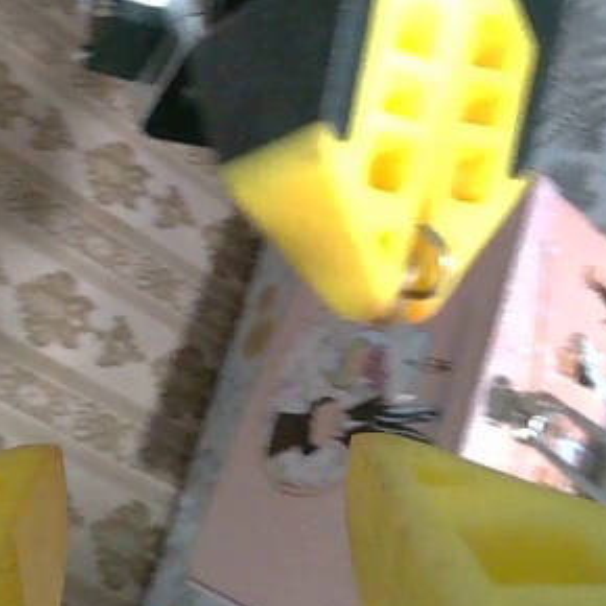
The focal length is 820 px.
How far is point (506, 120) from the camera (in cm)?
15.2
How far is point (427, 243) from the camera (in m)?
0.146
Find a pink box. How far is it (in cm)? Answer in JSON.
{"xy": [533, 322], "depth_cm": 37.3}
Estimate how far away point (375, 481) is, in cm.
8.1
